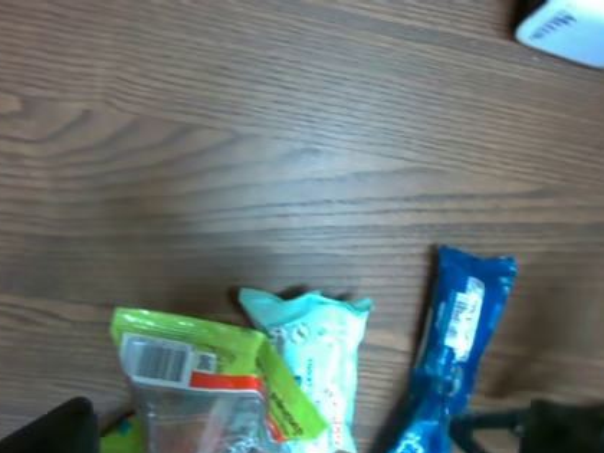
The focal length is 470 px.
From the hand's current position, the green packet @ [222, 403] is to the left.
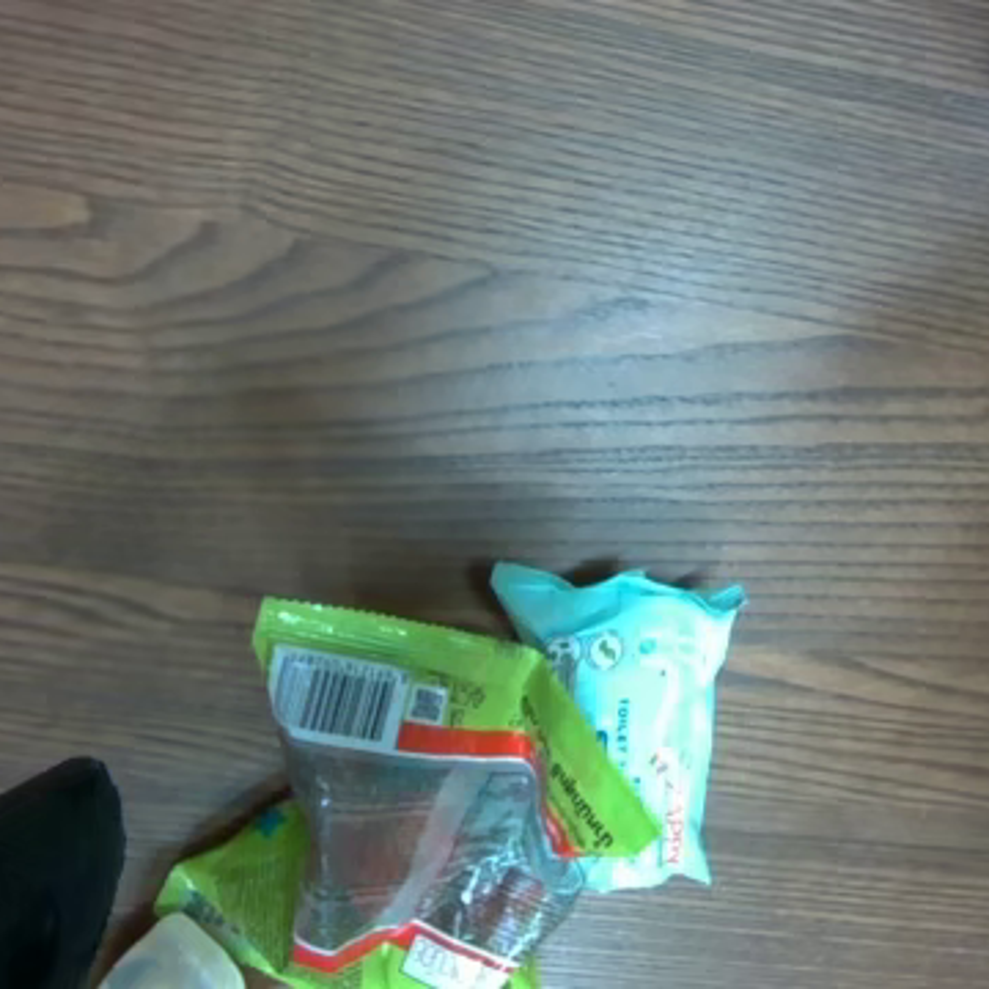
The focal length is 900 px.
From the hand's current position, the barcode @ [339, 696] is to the left.
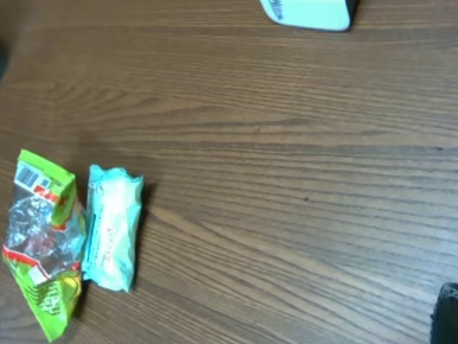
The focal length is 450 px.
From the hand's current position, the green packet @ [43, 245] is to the left.
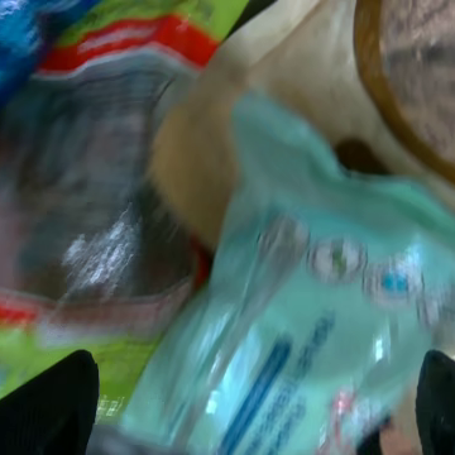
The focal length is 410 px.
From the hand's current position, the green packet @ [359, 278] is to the right.
